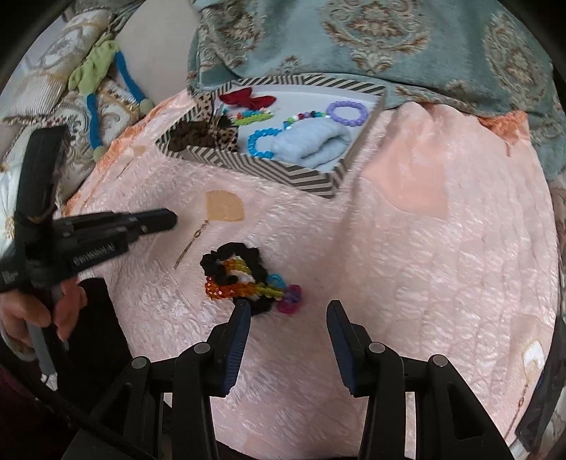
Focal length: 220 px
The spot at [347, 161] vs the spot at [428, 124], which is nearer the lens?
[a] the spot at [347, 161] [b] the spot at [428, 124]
[a]
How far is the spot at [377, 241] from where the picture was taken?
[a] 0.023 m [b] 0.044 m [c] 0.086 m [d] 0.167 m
[d]
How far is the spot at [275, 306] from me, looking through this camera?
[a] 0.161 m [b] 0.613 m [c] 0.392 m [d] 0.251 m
[a]
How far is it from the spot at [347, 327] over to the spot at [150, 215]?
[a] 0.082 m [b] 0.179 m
[b]
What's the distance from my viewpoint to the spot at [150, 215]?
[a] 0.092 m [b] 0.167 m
[b]
